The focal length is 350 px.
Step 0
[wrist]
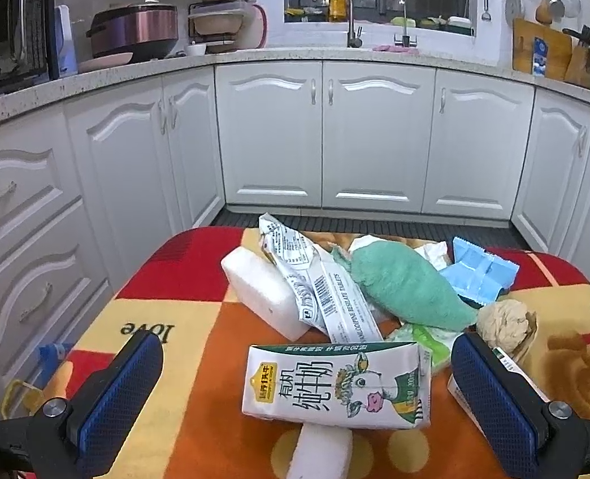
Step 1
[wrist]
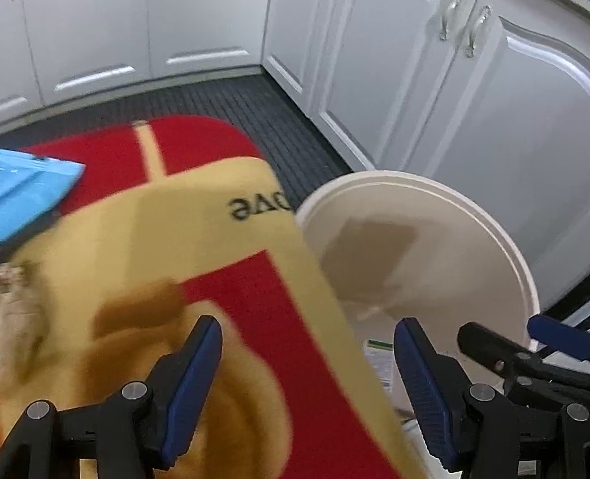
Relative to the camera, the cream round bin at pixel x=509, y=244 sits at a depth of 341 mm.
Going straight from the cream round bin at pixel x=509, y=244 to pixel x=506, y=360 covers 254 mm.
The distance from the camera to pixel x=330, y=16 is 856 mm.
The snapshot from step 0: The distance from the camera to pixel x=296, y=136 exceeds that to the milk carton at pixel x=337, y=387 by 1264 mm.
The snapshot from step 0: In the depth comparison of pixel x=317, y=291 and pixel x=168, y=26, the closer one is pixel x=317, y=291.
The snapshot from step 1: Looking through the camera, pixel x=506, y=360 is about 137 mm away.
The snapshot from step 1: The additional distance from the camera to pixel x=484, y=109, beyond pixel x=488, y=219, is 177 mm.
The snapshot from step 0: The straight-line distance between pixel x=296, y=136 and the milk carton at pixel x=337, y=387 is 1369 mm.
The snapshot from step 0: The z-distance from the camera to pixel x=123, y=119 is 787 mm.
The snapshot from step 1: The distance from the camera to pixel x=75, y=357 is 147 mm.
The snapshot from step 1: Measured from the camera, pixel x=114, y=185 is 219 mm away.
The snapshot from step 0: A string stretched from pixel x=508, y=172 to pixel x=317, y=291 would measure 1501 mm.
